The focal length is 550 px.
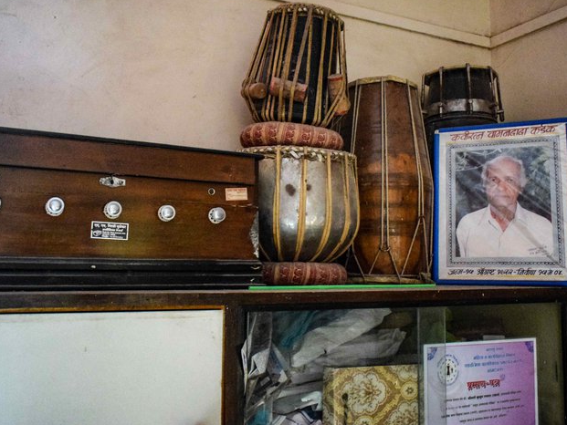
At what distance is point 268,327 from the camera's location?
1.29 m

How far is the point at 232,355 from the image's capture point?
113cm

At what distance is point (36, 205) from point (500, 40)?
2.07 meters

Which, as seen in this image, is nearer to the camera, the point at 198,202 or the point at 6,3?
the point at 198,202

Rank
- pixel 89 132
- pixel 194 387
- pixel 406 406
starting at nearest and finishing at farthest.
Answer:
pixel 194 387 → pixel 406 406 → pixel 89 132

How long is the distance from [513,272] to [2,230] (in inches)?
54.2

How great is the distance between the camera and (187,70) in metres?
1.82

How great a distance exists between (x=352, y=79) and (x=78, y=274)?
1.40 meters

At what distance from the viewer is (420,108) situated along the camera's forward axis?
6.24 feet

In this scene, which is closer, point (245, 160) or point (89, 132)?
point (245, 160)

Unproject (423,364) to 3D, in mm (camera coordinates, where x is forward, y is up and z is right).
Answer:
(1423, -383, 352)

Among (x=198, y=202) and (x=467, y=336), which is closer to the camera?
(x=198, y=202)

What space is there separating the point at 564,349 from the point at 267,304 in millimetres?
966

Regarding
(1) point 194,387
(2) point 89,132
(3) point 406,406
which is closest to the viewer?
(1) point 194,387

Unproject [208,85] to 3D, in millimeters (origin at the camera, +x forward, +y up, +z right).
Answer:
(1850, 430, -253)

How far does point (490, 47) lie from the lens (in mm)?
2436

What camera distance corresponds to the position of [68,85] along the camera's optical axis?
5.40 ft

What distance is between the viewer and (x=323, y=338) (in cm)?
140

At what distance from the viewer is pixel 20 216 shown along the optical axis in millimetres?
1025

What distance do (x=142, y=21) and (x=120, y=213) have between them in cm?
91

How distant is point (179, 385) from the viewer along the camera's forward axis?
42.2 inches

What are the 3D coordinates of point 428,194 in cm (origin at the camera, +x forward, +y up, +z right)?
(179, 6, 46)

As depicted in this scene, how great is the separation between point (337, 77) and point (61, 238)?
0.90m
